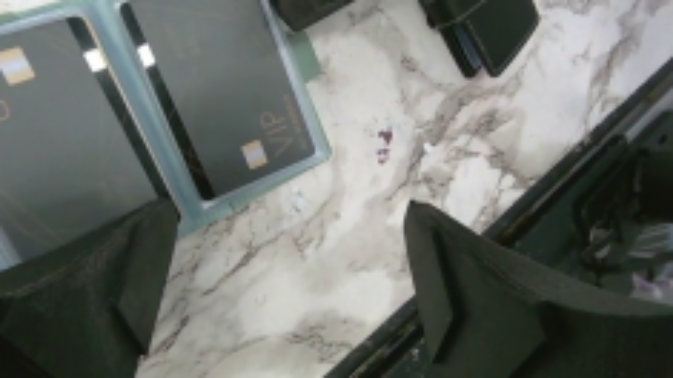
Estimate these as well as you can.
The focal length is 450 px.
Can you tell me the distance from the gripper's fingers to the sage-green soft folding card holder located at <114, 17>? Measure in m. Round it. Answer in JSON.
{"estimate_m": 0.10}

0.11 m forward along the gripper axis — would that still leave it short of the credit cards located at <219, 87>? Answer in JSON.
{"estimate": false}

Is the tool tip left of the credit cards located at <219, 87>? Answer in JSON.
{"estimate": false}

